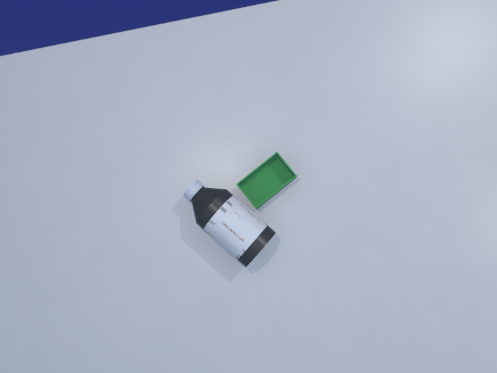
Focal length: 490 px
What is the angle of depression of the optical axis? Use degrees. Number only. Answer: 85
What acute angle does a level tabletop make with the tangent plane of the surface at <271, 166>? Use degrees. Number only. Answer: 1
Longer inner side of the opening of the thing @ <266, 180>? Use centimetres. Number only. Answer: 7
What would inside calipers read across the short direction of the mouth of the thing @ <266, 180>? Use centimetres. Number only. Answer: 4
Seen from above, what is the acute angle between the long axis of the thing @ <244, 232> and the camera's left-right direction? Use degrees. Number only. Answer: 41
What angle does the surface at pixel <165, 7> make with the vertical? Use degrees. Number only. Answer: 0
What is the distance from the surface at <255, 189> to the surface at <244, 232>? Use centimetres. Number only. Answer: 9
